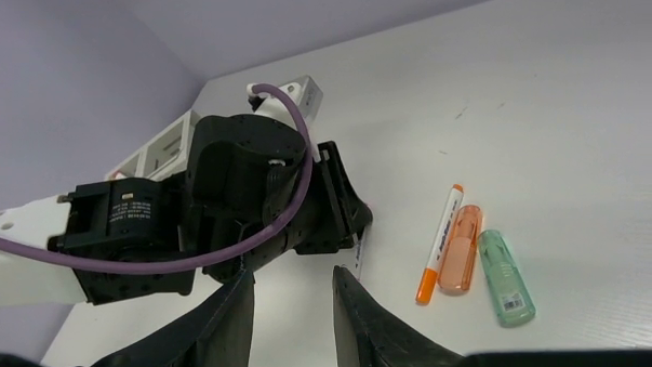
Operator: Which direction, left or right, would you tug the mint-green marker @ (514, 305) to get it farther from the middle of the image?
Robot: Right
Operator: If a banner gradually covered the image from the top down, which of the mint-green marker @ (514, 305) or the orange marker @ (455, 196) would be hidden first?
Robot: The orange marker
Operator: If the picture were flipped upside down, would the mint-green marker @ (514, 305) be above the orange marker @ (455, 196)?
Robot: Yes
Operator: If the mint-green marker @ (514, 305) were pushed to the right in the image, would it end up nearer the photo's centre?
Robot: No
Operator: Which thirds line would the orange marker @ (455, 196) have to cross the centre of the frame to reach: right or left?
Robot: Left
